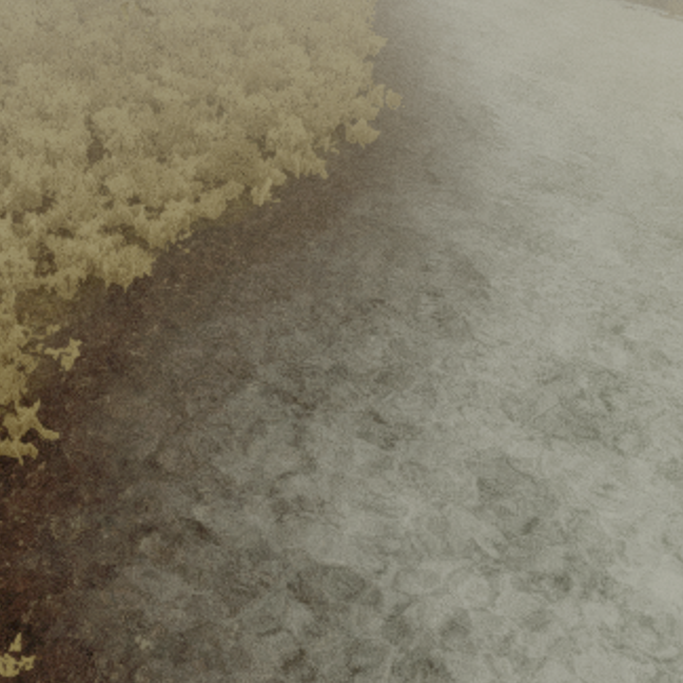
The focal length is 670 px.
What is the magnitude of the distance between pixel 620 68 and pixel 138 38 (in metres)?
12.0

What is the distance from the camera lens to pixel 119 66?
10.3 m

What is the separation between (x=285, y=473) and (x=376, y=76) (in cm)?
882

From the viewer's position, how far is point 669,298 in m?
9.67

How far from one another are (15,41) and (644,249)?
10653 mm

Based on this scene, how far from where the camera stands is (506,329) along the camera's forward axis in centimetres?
849

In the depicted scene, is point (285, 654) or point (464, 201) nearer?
point (285, 654)

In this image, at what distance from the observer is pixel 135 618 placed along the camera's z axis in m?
5.51

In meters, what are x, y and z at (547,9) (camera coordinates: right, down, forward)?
(5.93, -9.59, 18.07)

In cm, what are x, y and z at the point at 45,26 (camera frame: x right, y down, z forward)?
(-502, -537, 1096)

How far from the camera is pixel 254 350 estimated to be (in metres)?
7.45

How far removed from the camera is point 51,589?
551 centimetres

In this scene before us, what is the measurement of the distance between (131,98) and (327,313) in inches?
190

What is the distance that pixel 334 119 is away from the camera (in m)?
10.6

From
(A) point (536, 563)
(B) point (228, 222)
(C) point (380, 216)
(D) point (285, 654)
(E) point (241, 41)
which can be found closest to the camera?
(D) point (285, 654)

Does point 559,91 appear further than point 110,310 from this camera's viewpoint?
Yes

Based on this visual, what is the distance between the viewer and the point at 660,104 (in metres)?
14.9

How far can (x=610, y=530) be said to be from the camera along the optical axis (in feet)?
22.6

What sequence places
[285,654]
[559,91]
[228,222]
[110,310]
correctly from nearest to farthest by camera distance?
[285,654]
[110,310]
[228,222]
[559,91]

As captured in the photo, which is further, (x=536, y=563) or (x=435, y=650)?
(x=536, y=563)

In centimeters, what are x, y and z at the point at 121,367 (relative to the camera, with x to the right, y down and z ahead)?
(-220, 21, 695)

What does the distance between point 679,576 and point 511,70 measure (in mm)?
11238

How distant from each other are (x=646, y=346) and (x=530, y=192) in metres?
3.32
